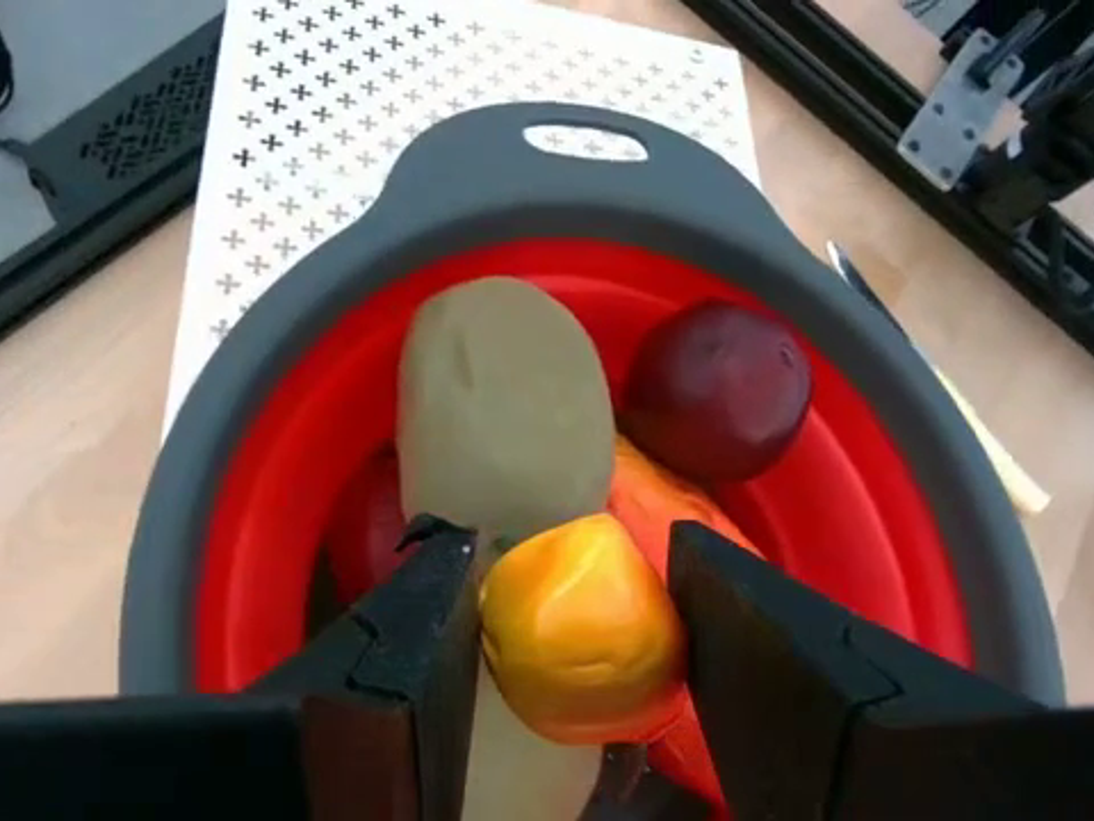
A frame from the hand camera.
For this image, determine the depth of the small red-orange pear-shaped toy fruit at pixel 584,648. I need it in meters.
Around 0.086 m.
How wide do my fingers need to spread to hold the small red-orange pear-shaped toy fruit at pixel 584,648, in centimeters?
Around 2.4 cm.
